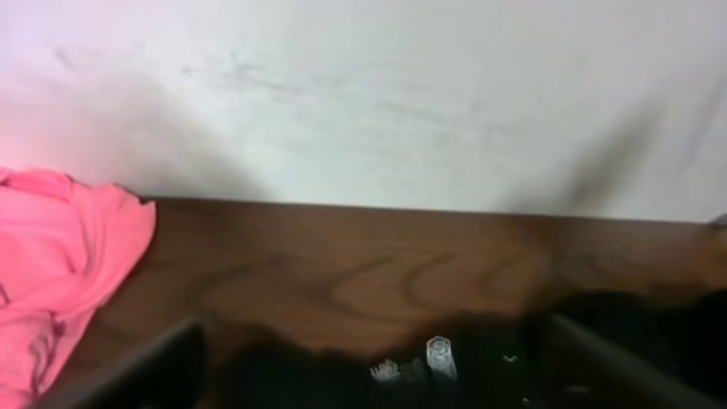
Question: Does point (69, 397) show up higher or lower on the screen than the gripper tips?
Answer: Lower

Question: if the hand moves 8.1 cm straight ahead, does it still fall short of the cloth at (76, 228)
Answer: Yep

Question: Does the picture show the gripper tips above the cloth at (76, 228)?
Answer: Nope

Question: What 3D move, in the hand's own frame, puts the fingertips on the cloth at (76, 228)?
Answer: Left by 21.9 cm, down by 6.6 cm, forward by 16.8 cm

